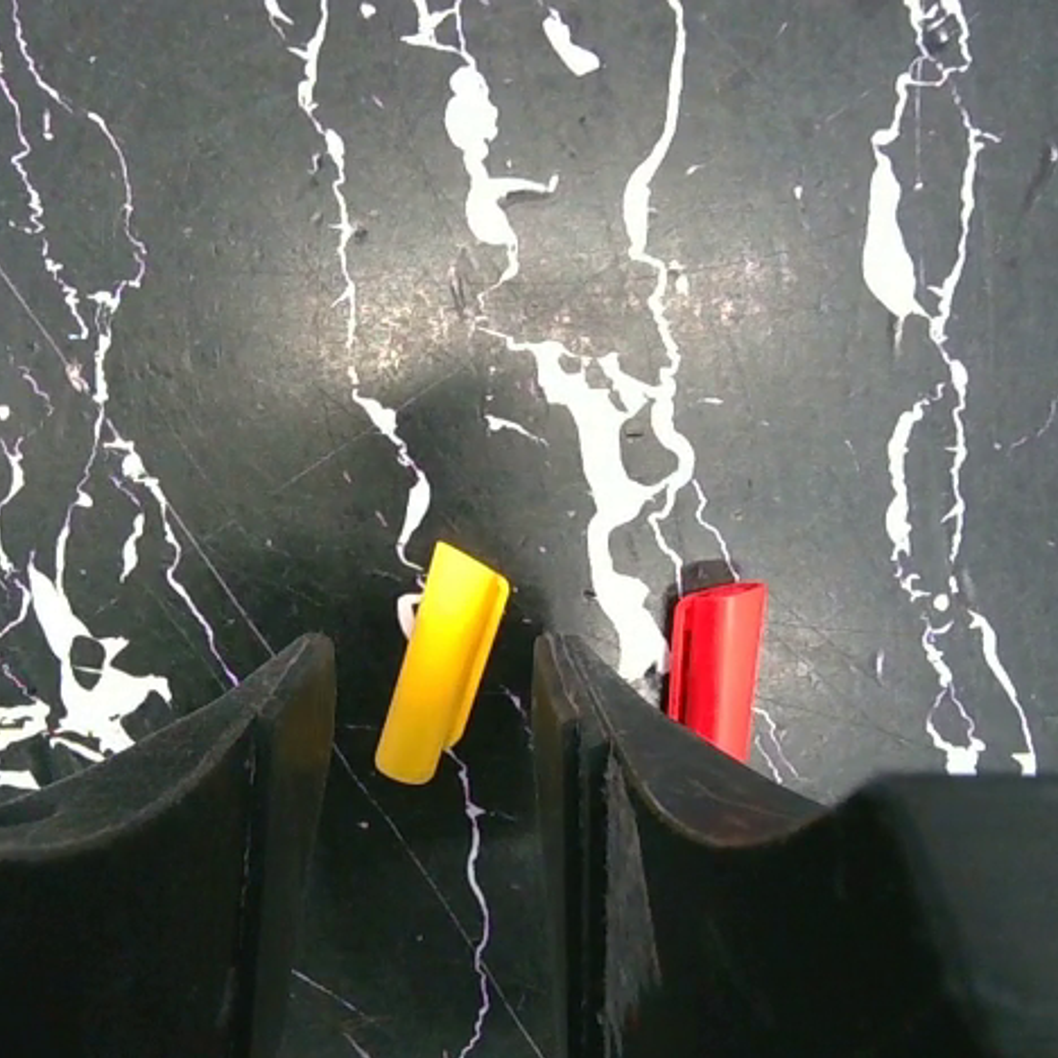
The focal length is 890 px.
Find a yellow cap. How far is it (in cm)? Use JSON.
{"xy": [466, 597], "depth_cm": 14.9}
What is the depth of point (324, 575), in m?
0.158
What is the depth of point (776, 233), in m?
0.151
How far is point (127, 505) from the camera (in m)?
0.154
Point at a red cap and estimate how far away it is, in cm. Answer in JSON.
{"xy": [717, 620], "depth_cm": 15.2}
